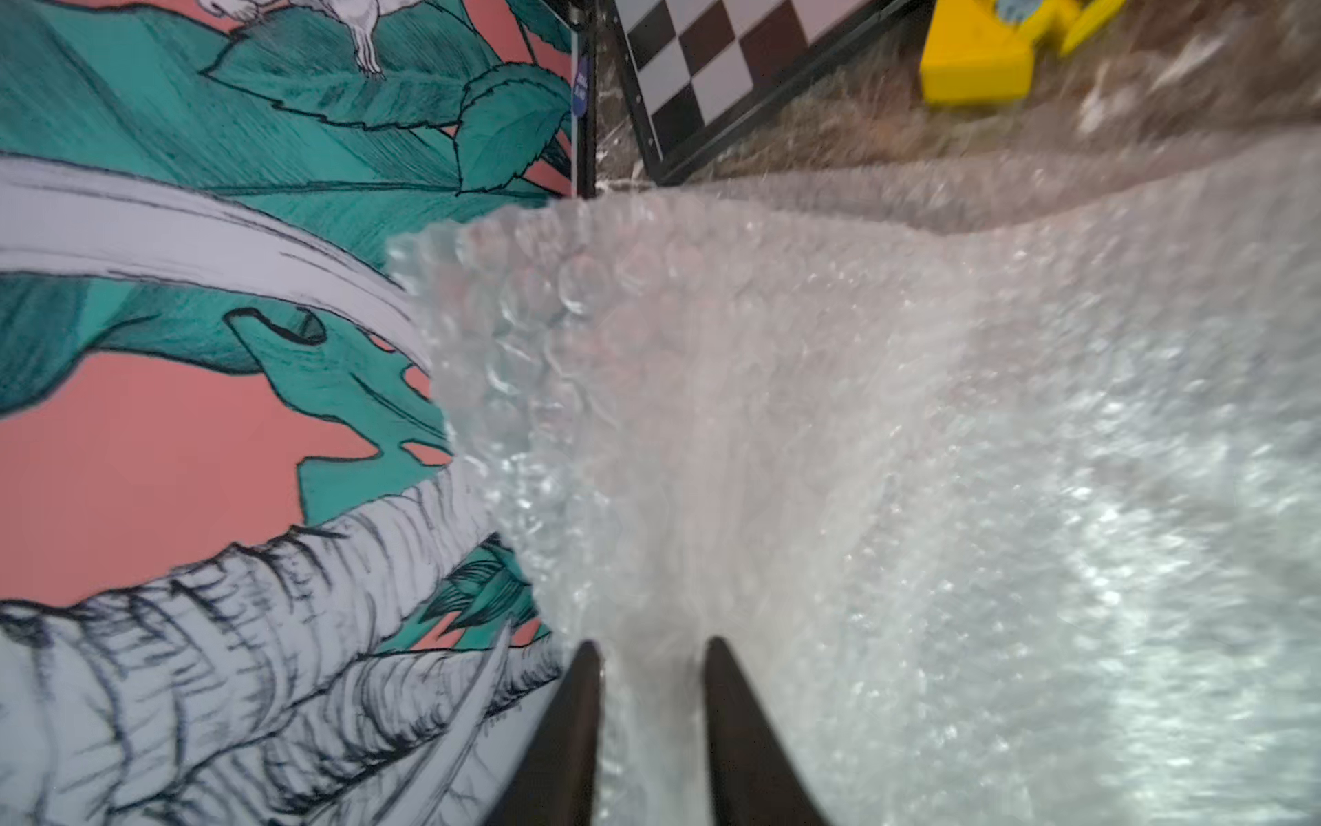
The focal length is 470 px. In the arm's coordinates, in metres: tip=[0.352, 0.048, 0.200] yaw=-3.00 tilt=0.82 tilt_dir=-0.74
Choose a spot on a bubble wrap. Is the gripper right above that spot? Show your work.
Bubble wrap: at (1020, 672)
Going straight down, the gripper lands at: (840, 543)
Error right in the image ≈ 0.069 m
Error up in the image ≈ -0.044 m
Image right, in the arm's axes = (cos(yaw), sin(yaw)) = (cos(-3.00), sin(-3.00)) = (-0.990, -0.141)
Image up, in the arm's axes = (-sin(yaw), cos(yaw)) = (0.141, -0.990)
Move = error right · image right + error up · image up = 0.069 · (-0.990, -0.141) + (-0.044) · (0.141, -0.990) = (-0.075, 0.034) m
Target = tip + move = (0.352, 0.048) + (-0.075, 0.034) = (0.277, 0.082) m
Distance to move = √((-0.075)² + 0.034²) = 0.082 m
Lined up (within 0.02 m)? 0.082 ≥ 0.02, so no
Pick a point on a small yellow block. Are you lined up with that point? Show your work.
Small yellow block: at (974, 56)
Going straight down, the gripper lands at: (840, 543)
Error right in the image ≈ 0.072 m
Error up in the image ≈ 0.204 m
Image right, in the arm's axes = (cos(yaw), sin(yaw)) = (cos(-3.00), sin(-3.00)) = (-0.990, -0.141)
Image up, in the arm's axes = (-sin(yaw), cos(yaw)) = (0.141, -0.990)
Move = error right · image right + error up · image up = 0.072 · (-0.990, -0.141) + 0.204 · (0.141, -0.990) = (-0.043, -0.212) m
Target = tip + move = (0.352, 0.048) + (-0.043, -0.212) = (0.309, -0.164) m
Distance to move = √((-0.043)² + (-0.212)²) = 0.216 m
Lined up (within 0.02 m)? 0.216 ≥ 0.02, so no
